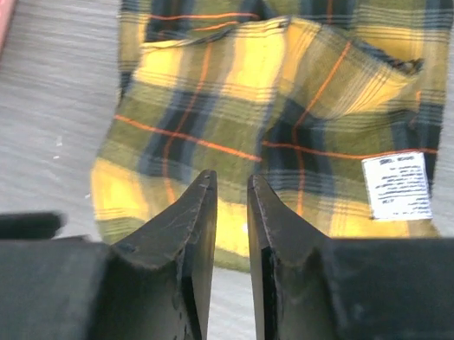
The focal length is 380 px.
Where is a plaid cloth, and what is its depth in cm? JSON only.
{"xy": [287, 19], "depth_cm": 25.7}
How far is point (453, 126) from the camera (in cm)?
29.9
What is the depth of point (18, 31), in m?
0.410
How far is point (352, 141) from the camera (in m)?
0.294
